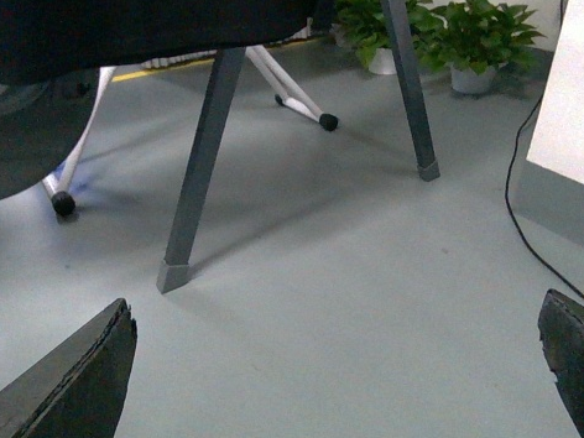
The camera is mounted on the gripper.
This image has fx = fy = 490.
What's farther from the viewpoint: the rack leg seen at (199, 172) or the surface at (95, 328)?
the rack leg seen at (199, 172)
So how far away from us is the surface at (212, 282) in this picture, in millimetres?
950mm
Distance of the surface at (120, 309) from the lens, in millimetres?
94mm
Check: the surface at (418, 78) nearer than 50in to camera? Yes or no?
yes
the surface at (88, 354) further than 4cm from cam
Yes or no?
yes
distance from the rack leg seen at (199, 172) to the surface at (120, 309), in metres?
0.710m
